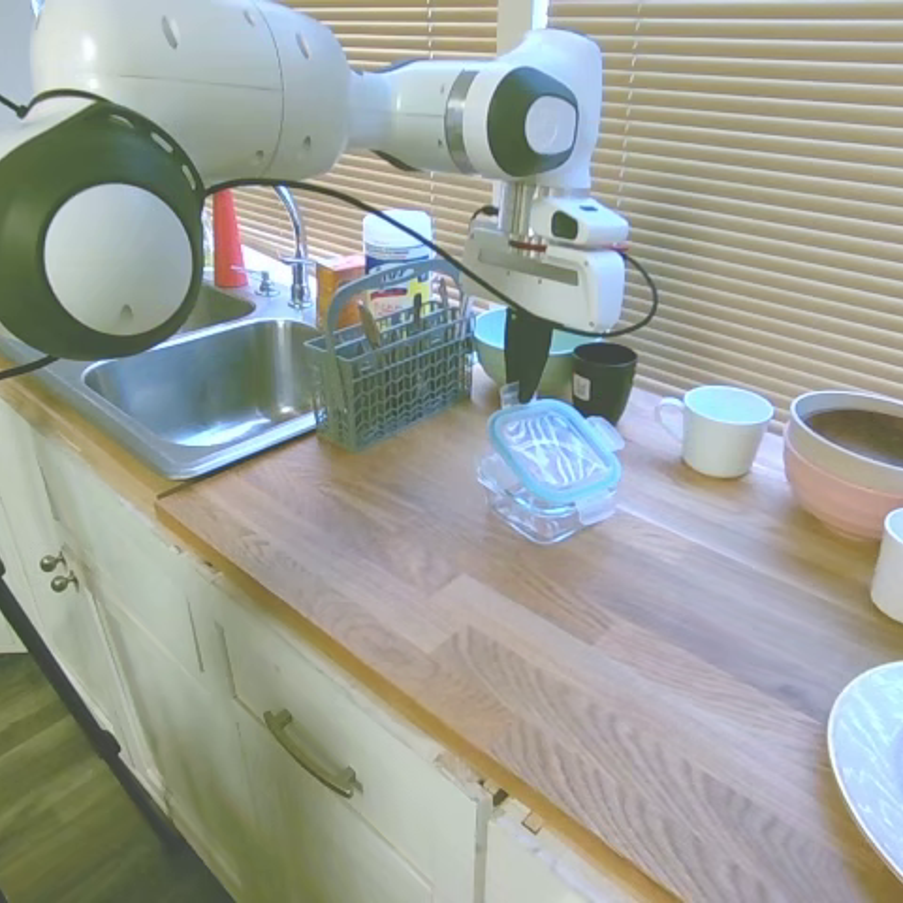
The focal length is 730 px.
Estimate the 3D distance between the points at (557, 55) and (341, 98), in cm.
26.3
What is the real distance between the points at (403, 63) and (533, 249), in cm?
20.2
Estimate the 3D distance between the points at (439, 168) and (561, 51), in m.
0.14
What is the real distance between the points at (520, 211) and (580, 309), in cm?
10.9
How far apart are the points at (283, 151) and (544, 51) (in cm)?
29.7
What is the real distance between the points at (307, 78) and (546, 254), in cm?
33.8
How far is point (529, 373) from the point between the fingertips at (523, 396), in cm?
3.6
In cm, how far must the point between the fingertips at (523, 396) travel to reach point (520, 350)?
5.3
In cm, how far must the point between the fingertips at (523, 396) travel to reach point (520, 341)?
6.2
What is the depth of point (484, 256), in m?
0.79
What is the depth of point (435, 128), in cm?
62.1
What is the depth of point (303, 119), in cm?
43.0
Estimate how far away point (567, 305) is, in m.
0.70
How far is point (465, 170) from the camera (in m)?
0.64
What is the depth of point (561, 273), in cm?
70.4
